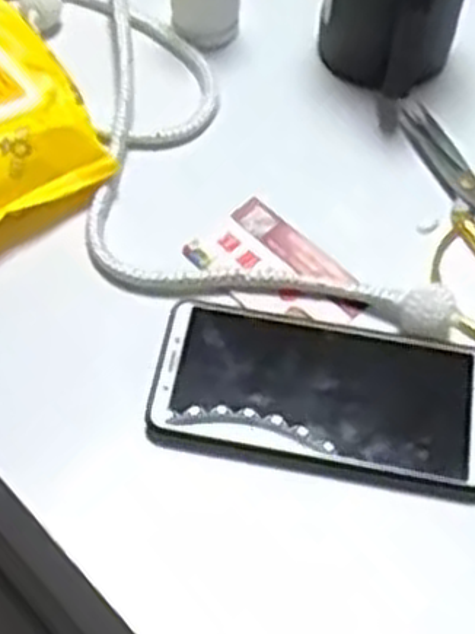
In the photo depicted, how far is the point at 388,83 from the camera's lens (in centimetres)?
59.1

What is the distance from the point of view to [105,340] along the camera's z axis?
0.514m

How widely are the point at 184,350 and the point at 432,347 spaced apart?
0.390 feet

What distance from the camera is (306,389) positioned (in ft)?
1.639

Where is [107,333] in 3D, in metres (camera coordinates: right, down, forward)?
(-0.065, 0.008, 0.516)

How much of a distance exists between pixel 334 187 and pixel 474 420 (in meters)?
0.216

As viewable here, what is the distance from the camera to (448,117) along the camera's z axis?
60.3cm

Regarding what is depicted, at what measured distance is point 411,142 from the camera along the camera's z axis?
1.955 feet

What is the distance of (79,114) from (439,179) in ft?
0.651

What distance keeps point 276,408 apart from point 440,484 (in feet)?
0.260

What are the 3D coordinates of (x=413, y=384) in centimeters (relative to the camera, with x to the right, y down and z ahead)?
(8.1, 3.1, 50.2)

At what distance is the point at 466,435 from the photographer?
485 mm

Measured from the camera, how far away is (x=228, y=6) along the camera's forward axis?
24.82 inches

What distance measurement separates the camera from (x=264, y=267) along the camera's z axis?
1.777 feet

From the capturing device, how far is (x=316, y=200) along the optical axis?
659 mm

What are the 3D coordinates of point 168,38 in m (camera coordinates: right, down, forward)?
(-0.042, -0.168, 0.629)
